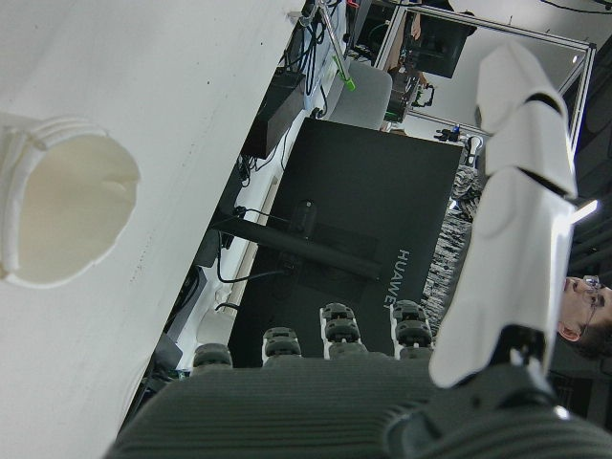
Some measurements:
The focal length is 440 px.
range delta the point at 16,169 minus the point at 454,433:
8.7 cm
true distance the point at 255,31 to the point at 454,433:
61.3 cm
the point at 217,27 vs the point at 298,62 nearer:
the point at 217,27
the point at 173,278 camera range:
58.4 cm
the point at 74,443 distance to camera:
47.5 cm
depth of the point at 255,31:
59.9 cm
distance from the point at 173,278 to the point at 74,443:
21.2 cm
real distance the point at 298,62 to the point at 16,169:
86.0 cm
